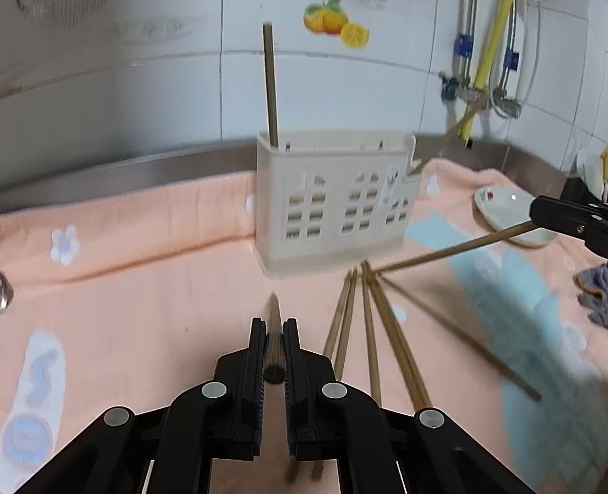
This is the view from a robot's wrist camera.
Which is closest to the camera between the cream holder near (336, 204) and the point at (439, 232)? For the cream holder near (336, 204) versus the point at (439, 232), closer to the camera is the cream holder near (336, 204).
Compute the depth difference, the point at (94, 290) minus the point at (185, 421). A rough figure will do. The point at (94, 290) is farther from the camera than the point at (185, 421) by 228 millimeters.
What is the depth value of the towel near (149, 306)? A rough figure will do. The camera's distance to the towel near (149, 306) comes out to 282 millimeters.
